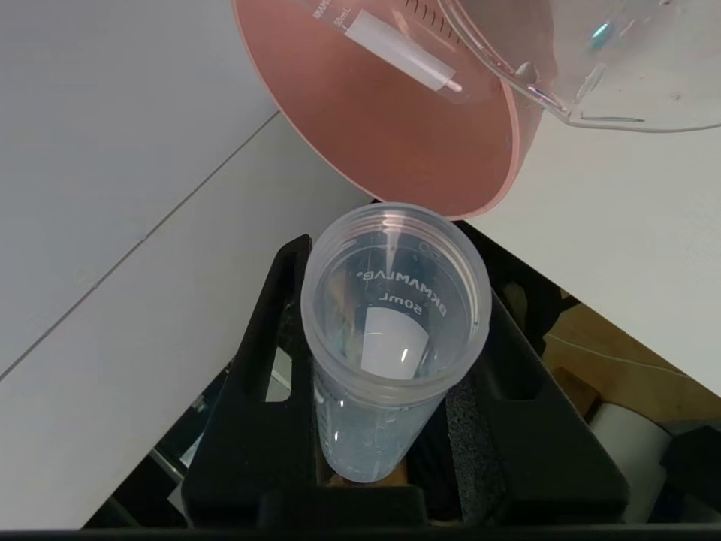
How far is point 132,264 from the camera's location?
37.8 centimetres

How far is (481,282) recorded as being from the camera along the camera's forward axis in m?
0.088

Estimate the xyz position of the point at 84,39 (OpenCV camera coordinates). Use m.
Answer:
(-0.139, -0.116, 0.234)

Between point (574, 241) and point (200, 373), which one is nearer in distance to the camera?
point (574, 241)

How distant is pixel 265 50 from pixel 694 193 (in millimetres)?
221

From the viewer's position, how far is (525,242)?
365 millimetres

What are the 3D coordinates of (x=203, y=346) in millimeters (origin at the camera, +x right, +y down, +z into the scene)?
(-186, 90, 561)

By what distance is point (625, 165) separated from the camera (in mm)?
253

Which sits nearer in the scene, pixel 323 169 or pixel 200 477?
pixel 200 477

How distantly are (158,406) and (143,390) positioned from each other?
5.7 centimetres

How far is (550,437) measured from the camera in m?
0.073

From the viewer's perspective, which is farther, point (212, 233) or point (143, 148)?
point (212, 233)

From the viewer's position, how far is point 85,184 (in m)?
0.291

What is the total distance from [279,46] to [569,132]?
0.158m

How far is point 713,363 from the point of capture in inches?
12.87

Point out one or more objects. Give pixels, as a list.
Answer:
- clear tube (394, 300)

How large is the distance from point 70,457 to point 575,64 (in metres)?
0.526

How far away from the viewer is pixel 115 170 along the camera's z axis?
0.998 feet
